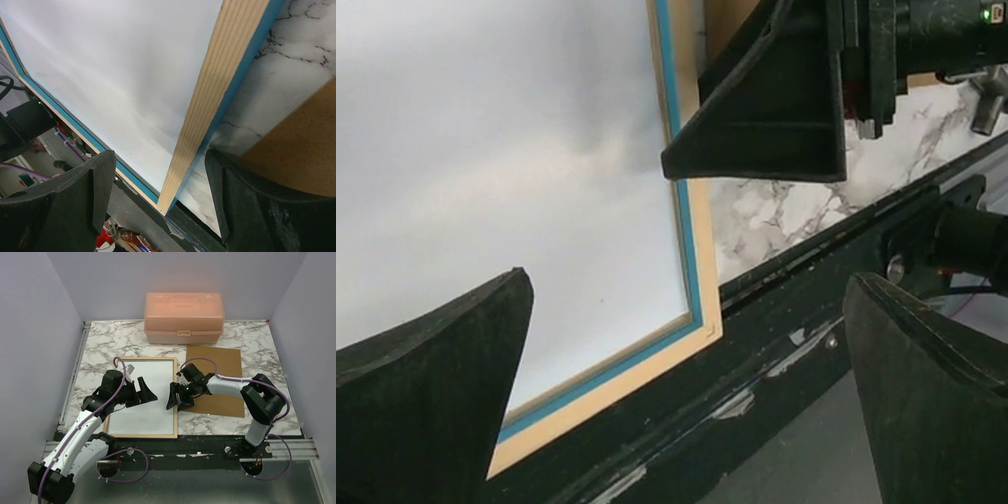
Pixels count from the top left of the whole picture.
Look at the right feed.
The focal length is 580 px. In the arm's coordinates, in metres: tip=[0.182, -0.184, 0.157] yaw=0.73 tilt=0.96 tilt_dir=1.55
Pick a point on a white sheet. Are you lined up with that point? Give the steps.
White sheet: at (403, 75)
Spot straight below the gripper: (471, 203)
Gap right in the image ~ -0.021 m
Gap up in the image ~ 0.055 m
Image right, in the arm's axes = (cos(yaw), sin(yaw)) = (cos(0.73), sin(0.73)) = (0.745, 0.667)
Image up, in the arm's axes = (-sin(yaw), cos(yaw)) = (-0.667, 0.745)
Move = gap right * image right + gap up * image up = -0.021 * (0.745, 0.667) + 0.055 * (-0.667, 0.745) = (-0.052, 0.027) m
Goal = tip + move = (0.182, -0.184) + (-0.052, 0.027) = (0.130, -0.157) m
Distance to move = sqrt((-0.052)**2 + 0.027**2) = 0.059 m
Lined up (within 0.02 m)? 0.059 >= 0.02, so no
